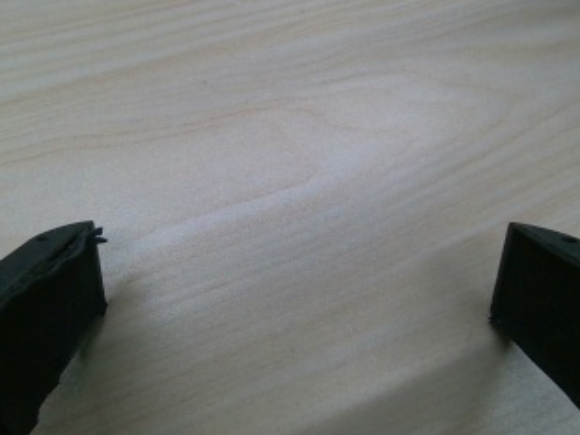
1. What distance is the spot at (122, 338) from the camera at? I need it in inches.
~3.9 inches.
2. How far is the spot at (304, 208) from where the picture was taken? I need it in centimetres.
~12.0 centimetres.
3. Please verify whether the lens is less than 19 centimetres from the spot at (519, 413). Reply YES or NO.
YES.
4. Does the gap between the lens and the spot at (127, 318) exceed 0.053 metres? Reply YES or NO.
YES.
